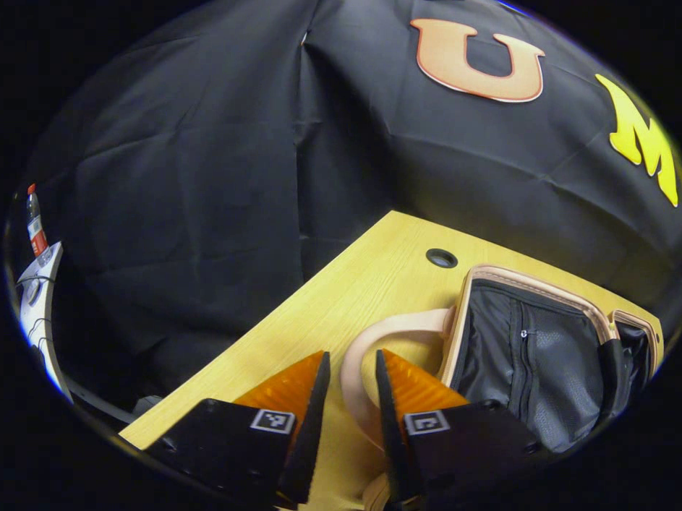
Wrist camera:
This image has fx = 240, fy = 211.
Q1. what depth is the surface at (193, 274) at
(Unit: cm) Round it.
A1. 48 cm

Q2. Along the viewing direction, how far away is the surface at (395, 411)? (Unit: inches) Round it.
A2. 3 in

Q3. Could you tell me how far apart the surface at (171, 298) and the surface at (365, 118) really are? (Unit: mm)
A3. 656 mm

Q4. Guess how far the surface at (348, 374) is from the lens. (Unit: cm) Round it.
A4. 13 cm

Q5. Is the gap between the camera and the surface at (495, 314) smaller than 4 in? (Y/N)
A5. N

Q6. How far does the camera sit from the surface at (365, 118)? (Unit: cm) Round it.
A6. 38 cm

